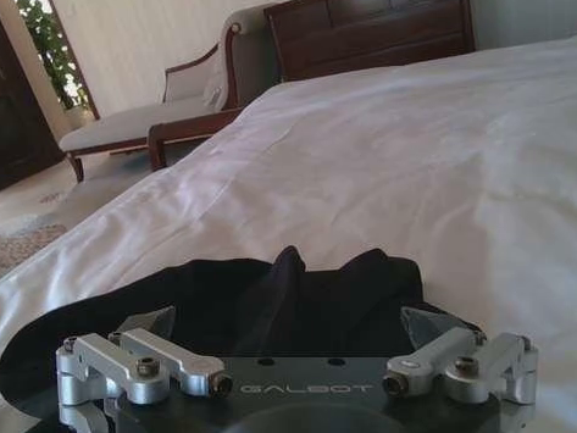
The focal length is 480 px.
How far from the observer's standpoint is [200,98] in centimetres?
356.9

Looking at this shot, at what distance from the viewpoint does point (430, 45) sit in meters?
2.677

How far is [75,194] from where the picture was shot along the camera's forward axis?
3470 mm

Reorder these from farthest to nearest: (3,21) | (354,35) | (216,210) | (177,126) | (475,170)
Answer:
(3,21), (354,35), (177,126), (216,210), (475,170)

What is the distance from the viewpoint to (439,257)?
0.460 metres

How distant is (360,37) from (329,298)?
2.673 meters

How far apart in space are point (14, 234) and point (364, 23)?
253.2cm

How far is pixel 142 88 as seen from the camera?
13.255 feet

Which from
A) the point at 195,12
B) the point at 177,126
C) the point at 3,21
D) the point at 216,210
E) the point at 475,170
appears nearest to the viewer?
the point at 475,170

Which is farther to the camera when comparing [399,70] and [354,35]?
[354,35]

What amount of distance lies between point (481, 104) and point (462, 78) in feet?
0.721

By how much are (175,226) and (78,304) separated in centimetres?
30.3

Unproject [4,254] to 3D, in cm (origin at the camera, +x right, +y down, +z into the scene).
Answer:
(-165.5, 22.1, 268.7)

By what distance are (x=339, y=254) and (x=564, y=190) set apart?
0.236 m

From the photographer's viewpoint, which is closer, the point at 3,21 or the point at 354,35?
the point at 354,35

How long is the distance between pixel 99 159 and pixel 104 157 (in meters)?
0.046

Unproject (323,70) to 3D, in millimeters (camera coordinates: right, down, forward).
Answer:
(214, -907, 2947)

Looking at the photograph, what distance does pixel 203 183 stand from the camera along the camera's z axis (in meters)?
0.844

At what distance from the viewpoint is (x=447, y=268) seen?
0.444 m

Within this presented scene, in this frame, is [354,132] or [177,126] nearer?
[354,132]

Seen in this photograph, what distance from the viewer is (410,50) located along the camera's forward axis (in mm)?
2722

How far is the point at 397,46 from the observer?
2.738 meters

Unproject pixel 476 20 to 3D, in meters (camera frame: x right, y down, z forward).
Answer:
(1.158, -1.217, 2.968)
